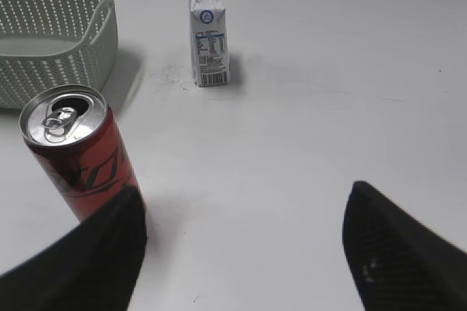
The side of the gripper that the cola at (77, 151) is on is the left.
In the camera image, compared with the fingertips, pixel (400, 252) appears lower.
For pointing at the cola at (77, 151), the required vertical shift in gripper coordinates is down.
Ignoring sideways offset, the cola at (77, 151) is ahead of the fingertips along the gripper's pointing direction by 0.137 m.
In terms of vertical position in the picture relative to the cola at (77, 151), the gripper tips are further down.
